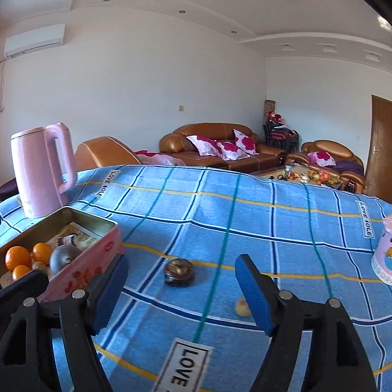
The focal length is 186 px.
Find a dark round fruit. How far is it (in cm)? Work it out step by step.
Position in the image: (179, 272)
Opposite edges: (164, 272), (194, 272)
Apparent size = 194 - 164 = 30 px
Actual size: about 3.6 cm
Depth = focal length * actual size / apparent size = 186 * 3.6 / 30 = 22.3 cm
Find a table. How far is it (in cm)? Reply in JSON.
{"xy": [284, 211], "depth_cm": 31.2}
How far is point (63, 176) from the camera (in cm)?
41.2
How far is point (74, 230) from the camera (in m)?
0.306
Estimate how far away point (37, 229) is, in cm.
24.8
